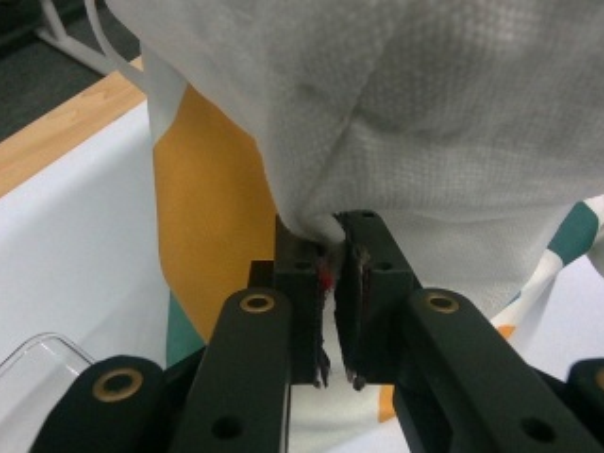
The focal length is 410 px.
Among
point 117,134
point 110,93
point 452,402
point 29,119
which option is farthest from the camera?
point 29,119

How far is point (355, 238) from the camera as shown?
9.2cm

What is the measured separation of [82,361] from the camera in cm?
22.3

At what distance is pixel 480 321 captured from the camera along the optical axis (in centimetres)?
7.0

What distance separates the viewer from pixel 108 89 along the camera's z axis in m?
0.402

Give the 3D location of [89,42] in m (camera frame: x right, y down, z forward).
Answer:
(-0.821, -0.712, 1.545)

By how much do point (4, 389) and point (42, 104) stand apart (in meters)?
1.411

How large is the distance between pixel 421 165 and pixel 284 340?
0.053m

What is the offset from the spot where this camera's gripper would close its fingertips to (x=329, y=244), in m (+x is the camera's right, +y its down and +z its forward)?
(0.001, -0.003, -0.017)

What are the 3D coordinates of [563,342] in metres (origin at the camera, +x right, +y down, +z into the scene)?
(0.149, 0.066, 0.238)

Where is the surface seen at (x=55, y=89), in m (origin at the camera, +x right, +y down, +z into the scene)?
(-0.852, -0.474, 1.379)

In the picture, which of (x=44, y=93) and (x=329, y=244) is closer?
(x=329, y=244)

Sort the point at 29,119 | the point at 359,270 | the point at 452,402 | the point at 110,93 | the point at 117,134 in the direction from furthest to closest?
the point at 29,119
the point at 110,93
the point at 117,134
the point at 359,270
the point at 452,402

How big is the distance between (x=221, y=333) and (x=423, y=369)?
33 millimetres

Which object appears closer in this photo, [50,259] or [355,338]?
[355,338]

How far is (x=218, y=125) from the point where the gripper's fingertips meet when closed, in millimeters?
63

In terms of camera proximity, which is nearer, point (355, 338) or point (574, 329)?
point (355, 338)

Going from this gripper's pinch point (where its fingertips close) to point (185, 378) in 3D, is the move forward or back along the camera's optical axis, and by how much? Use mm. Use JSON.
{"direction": "back", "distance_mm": 48}

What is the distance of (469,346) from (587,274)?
0.838 ft

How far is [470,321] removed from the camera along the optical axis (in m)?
0.070

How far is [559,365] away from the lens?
230mm

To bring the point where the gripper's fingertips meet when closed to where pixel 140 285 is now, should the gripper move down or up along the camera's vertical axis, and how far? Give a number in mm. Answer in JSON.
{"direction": "down", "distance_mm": 29}

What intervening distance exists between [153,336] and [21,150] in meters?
0.238

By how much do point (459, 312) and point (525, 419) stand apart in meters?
0.023

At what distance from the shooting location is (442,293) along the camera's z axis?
78mm

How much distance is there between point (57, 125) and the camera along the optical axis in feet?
1.211

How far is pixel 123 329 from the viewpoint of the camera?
235mm
